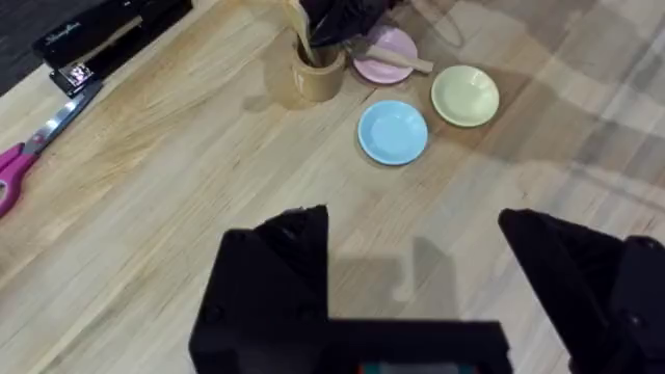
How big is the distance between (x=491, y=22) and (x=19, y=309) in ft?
2.045

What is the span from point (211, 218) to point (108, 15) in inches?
9.74

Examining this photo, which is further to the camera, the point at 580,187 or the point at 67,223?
the point at 580,187

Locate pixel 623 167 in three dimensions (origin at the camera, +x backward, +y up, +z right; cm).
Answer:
(-43.8, 2.7, 34.1)

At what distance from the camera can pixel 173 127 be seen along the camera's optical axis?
432 millimetres

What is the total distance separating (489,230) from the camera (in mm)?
413

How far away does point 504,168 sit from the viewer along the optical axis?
1.418ft

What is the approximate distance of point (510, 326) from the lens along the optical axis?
15.22 inches

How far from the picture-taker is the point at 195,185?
414 millimetres

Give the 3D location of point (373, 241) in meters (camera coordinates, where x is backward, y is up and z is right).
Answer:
(-0.405, -0.054, 0.047)

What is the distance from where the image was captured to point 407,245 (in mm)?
405

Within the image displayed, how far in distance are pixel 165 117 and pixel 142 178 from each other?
0.244ft

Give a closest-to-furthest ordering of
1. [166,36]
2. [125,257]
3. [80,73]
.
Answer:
1. [125,257]
2. [80,73]
3. [166,36]

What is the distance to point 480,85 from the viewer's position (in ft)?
1.484

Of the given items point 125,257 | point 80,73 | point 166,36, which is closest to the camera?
point 125,257

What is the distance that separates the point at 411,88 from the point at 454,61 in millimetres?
67

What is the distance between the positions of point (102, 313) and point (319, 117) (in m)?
0.304

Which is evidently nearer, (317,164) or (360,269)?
(360,269)

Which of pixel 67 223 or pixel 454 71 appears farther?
pixel 454 71

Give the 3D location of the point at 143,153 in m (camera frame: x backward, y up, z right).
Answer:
(-0.422, 0.042, -0.207)

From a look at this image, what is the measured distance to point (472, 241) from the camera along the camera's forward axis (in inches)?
16.08

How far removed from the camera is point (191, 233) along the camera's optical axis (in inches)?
15.75

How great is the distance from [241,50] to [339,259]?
278 mm
